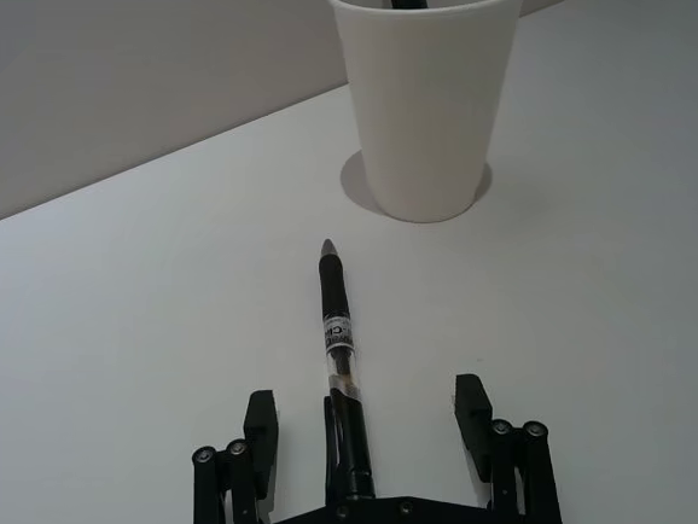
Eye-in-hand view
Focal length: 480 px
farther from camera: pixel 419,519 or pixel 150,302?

Pixel 150,302.

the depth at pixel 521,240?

Approx. 25.6 cm.

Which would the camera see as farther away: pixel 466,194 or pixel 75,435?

Pixel 466,194.

